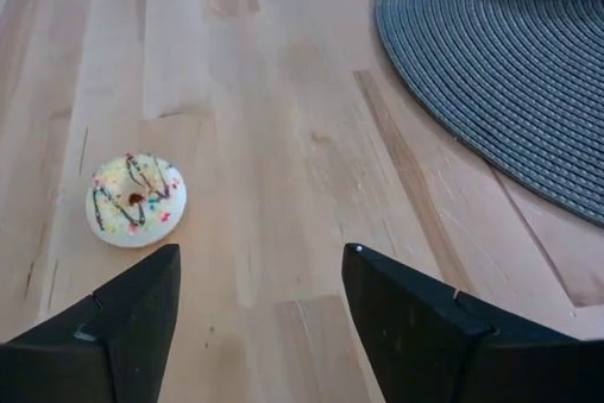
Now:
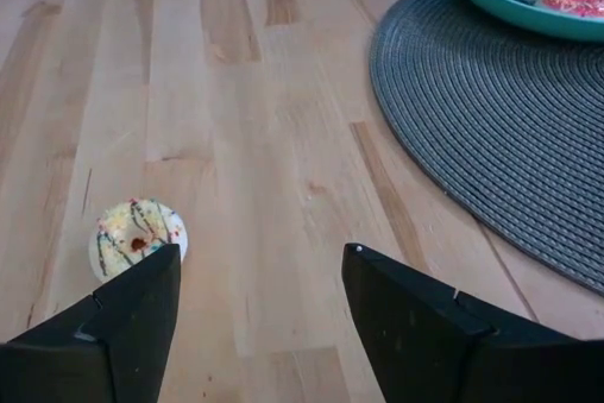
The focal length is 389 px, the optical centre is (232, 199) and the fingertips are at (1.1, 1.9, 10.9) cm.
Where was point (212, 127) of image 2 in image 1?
[210, 82]
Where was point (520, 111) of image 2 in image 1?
[537, 51]
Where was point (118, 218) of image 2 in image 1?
[114, 172]
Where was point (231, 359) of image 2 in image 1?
[233, 310]
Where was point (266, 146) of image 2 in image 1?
[267, 99]
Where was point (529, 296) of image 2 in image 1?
[545, 241]
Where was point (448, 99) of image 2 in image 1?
[459, 42]
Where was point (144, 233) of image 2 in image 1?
[141, 188]
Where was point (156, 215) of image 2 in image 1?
[152, 169]
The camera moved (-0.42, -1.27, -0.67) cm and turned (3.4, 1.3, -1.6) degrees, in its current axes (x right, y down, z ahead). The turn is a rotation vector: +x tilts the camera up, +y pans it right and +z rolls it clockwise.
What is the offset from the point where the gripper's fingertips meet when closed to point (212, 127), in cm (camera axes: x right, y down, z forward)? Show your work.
Match in image 1: (210, 82)
Lens distortion: small
With the camera's turn undone = (210, 82) rotated by (-3.4, -1.3, 1.6) degrees = (204, 106)
Disparity in y = 106 - 127 = -21 px
Pixels from centre = 106 - 199 = -93 px
Depth = (focal length * move down - pixels from centre * move ahead) / disparity = (389 * (-1.27) - (-93) * (-0.67)) / (-21) = (-494.03 - 62.31) / (-21) = -556.34 / (-21) = 26.5 cm
Right of the camera = (x - centre x) * depth / focal length = (212 - 232) * 26.5 / 389 = -1.4 cm
Down from the camera = (y - centre y) * depth / focal length = (127 - 199) * 26.5 / 389 = -4.9 cm
From the fingertips = (right, down, depth) - fingertips = (-1.4, -4.9, 26.5) - (1.1, 1.9, 10.9) = (-2.5, -6.8, 15.6) cm
Between the fingers? no
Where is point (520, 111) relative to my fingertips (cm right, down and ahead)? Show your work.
Match in image 1: (537, 51)
Lens distortion: small
With the camera's turn undone = (537, 51) rotated by (-3.4, -1.3, 1.6) degrees = (521, 87)
Disparity in y = 87 - 111 = -24 px
Pixels from centre = 87 - 199 = -112 px
Depth = (focal length * move down - pixels from centre * move ahead) / disparity = (389 * (-1.27) - (-112) * (-0.67)) / (-24) = (-494.03 - 75.04) / (-24) = -569.07 / (-24) = 23.7 cm
Right of the camera ~ 17.8 cm
Down from the camera ~ -5.4 cm
From the fingertips = (right, down, depth) - fingertips = (17.8, -5.4, 23.7) - (1.1, 1.9, 10.9) = (16.7, -7.3, 12.8) cm
Between the fingers? no
